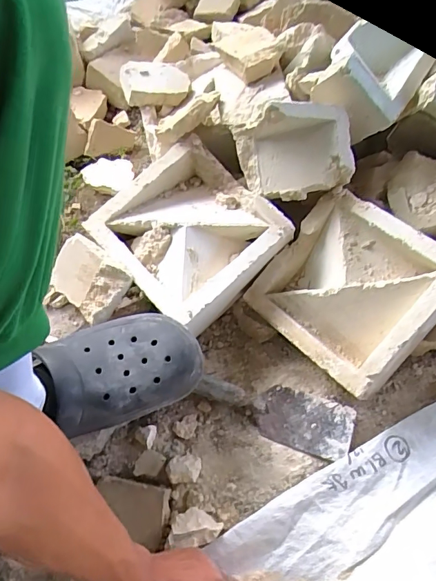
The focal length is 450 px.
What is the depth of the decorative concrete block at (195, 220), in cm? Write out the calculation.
Edge pixels: (136, 178), (246, 286)
Physical size ≈ 20.9 cm
Size in pixels = √((246 − 136)² + (286 − 178)²) = 154 px
Depth = focal length × physical size ÷ size in pixels = 450 × 20.9 ÷ 154 = 61.1 cm
